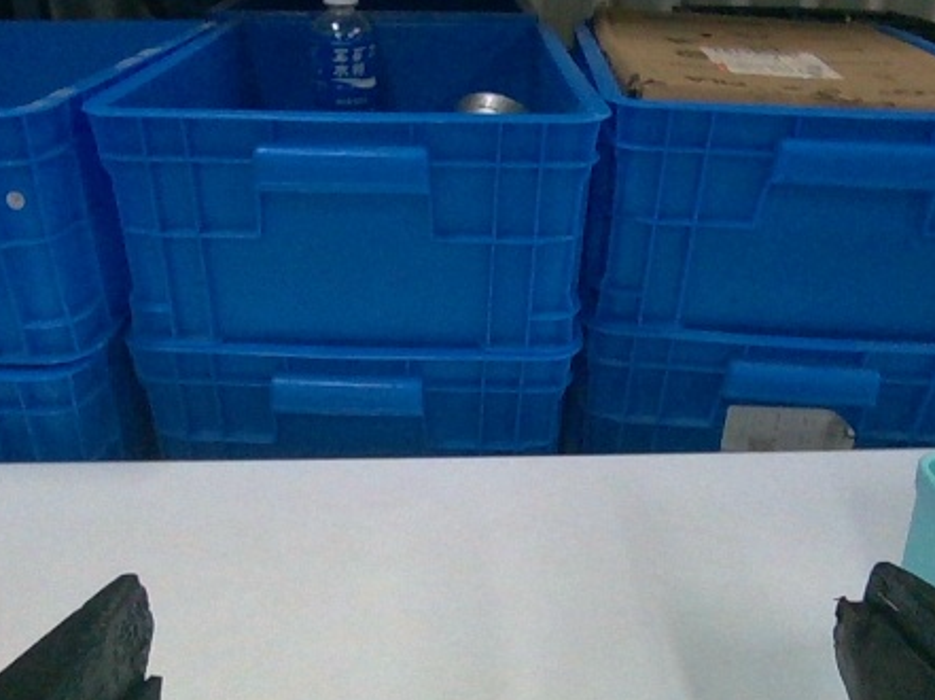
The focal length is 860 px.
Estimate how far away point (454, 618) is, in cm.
44.0
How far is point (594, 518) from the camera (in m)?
0.510
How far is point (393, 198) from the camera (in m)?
0.524
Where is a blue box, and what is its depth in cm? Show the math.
Position in the image: (410, 223)
Endpoints: (112, 177), (585, 184)
Size in pixels = √((585 − 112)² + (184 − 177)²) = 473 px
Real size ≈ 28.9 cm
Depth = focal length × real size ÷ size in pixels = 860 × 28.9 ÷ 473 = 52.5 cm
